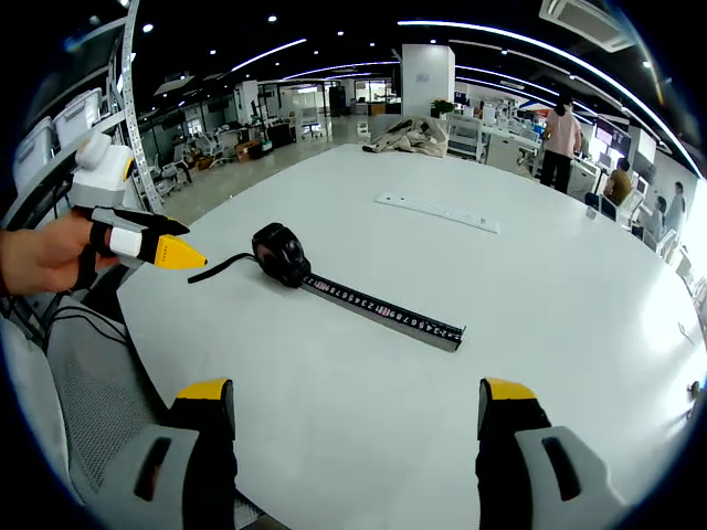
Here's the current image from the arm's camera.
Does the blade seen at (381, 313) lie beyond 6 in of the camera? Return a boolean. True
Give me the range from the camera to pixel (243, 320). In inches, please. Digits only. 11.7
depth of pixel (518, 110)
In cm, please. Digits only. 371.9
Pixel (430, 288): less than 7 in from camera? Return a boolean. False
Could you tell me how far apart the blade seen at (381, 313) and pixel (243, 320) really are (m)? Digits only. 0.192
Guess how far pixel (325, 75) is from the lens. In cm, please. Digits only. 455.3
